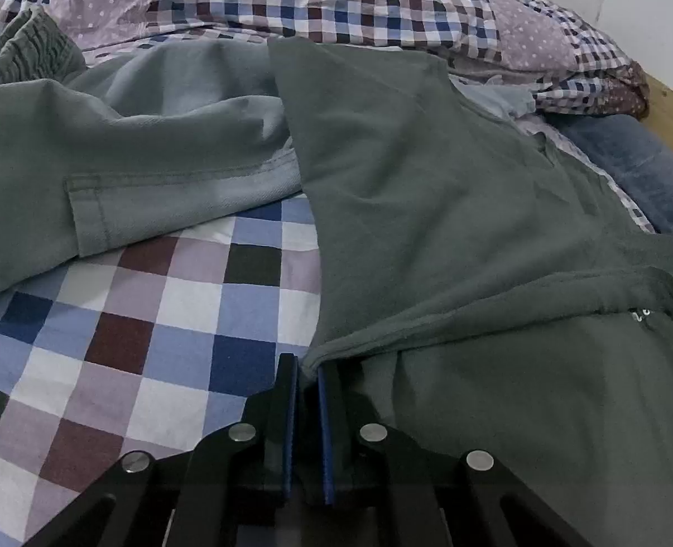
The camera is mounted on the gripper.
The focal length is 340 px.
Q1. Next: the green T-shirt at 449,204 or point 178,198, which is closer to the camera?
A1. point 178,198

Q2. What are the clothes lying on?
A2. They are lying on checked bedding.

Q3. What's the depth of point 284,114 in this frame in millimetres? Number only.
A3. 194

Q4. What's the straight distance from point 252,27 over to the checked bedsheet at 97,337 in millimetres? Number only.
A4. 570

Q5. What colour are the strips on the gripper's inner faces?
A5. The strips are blue.

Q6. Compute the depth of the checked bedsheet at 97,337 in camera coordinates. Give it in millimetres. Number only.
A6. 105

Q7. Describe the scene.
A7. A black two-jawed gripper reaches over clothes spread on checked bedding, with its tips at the edge of a dark grey-green garment. A lighter grey-blue garment lies to the left. More patterned bedding is bunched up at the back, with a dark blue fabric item at the right.

